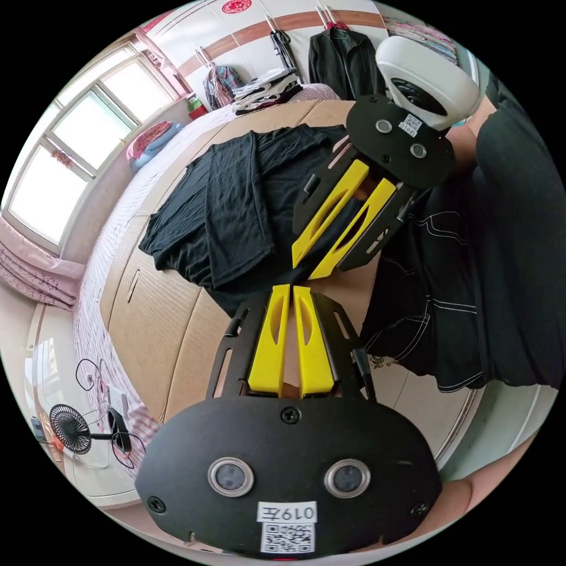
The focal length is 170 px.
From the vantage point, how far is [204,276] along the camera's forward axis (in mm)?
283

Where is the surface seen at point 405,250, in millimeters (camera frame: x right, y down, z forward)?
(221, -69, 254)

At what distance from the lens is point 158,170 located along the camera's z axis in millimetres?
829

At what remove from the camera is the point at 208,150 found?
0.519 metres

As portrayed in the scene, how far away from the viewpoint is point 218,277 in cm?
26.3

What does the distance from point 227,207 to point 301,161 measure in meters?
0.194

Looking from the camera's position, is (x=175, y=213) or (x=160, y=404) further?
(x=175, y=213)

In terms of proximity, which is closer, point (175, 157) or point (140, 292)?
point (140, 292)

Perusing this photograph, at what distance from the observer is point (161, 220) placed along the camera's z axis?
0.454 m

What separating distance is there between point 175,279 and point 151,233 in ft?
0.975

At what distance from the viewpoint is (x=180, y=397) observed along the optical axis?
251 mm

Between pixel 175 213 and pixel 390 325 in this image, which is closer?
pixel 390 325

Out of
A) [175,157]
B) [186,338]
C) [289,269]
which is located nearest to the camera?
[289,269]

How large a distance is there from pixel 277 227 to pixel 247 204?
9.0 centimetres

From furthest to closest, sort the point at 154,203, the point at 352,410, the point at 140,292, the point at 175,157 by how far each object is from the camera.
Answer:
1. the point at 175,157
2. the point at 154,203
3. the point at 140,292
4. the point at 352,410

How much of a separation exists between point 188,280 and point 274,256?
0.635ft

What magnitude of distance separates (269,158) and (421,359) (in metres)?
0.553

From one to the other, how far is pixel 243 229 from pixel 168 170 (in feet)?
2.895

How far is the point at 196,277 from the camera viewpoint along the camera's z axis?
282 mm

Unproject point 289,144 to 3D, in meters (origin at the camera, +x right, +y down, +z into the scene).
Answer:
(0.009, -0.371, 0.335)

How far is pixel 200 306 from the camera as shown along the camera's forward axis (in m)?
0.290

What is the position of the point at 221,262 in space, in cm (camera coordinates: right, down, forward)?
(-11.1, -4.5, 27.3)

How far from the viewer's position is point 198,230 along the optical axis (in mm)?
335
